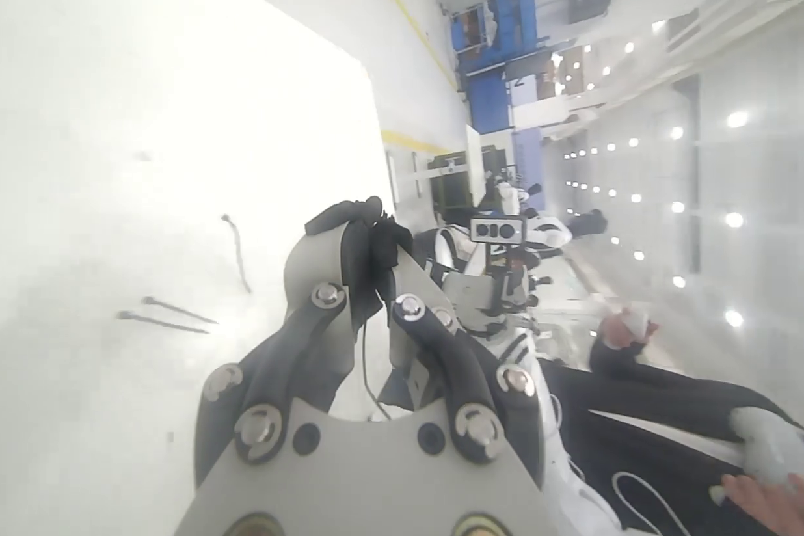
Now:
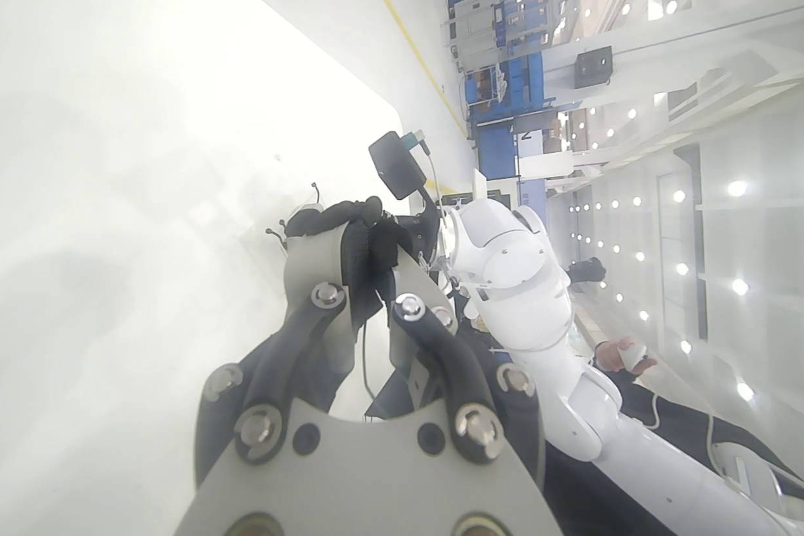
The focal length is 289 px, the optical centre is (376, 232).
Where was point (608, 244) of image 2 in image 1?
[604, 188]
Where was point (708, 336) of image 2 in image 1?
[701, 269]
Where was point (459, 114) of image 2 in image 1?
[447, 64]
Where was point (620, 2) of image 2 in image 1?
out of view
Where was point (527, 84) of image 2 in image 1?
[518, 24]
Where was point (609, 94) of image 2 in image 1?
[605, 27]
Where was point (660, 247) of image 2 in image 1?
[656, 187]
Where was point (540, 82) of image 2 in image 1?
[532, 20]
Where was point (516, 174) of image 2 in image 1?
[510, 125]
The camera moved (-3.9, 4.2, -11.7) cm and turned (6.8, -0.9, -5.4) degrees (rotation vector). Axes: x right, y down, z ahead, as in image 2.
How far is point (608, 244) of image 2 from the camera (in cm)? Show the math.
Match in image 1: (604, 188)
Lens distortion: small
Corrected for the turn = (604, 188) rotated by (-6.8, 0.9, 5.4) degrees = (611, 244)
Disparity in x = 611 - 608 = 3 px, too small to triangulate
Depth: about 581.5 cm
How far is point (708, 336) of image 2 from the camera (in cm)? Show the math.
Match in image 1: (701, 269)
Lens distortion: small
Corrected for the turn = (701, 269) rotated by (-6.8, 0.9, 5.4) degrees = (715, 338)
Disparity in x = 715 - 708 = 7 px, too small to triangulate
Depth: about 417.6 cm
